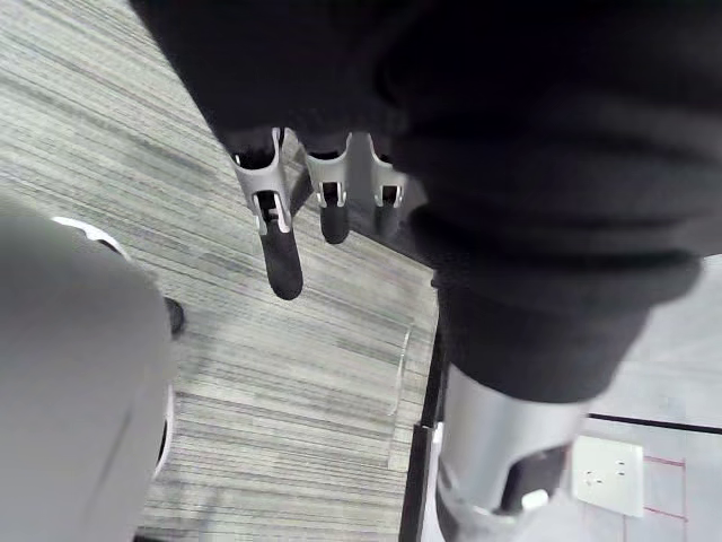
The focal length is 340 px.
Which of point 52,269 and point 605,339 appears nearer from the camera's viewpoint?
point 605,339

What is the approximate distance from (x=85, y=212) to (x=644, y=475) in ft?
2.633

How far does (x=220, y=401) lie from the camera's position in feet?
1.765

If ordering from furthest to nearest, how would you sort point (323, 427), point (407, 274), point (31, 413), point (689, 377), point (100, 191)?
point (407, 274), point (323, 427), point (100, 191), point (689, 377), point (31, 413)

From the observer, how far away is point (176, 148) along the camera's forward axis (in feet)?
1.829

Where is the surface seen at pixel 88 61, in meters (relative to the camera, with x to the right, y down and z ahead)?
(-0.419, -0.327, 0.504)

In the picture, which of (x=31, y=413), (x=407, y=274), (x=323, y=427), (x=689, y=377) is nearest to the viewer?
(x=31, y=413)

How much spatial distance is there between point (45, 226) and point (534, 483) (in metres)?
0.151

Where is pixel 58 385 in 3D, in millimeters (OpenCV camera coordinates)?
(-87, 29, 95)

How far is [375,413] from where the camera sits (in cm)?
67.7

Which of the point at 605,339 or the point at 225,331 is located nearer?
the point at 605,339

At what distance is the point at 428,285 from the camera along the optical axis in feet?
2.628

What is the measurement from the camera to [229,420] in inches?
21.29

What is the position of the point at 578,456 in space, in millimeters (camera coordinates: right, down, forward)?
(285, 240, 469)

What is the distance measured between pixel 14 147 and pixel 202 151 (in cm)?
23.5

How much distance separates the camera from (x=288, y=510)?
56.5 cm

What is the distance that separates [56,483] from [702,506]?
1.774 ft

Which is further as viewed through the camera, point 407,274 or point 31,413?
point 407,274

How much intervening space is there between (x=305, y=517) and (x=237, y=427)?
7.77 inches

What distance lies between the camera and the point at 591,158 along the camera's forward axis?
40mm

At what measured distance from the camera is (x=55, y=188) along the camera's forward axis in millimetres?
469

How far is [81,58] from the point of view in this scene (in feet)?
1.639

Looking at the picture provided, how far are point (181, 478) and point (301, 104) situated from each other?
1.956 feet
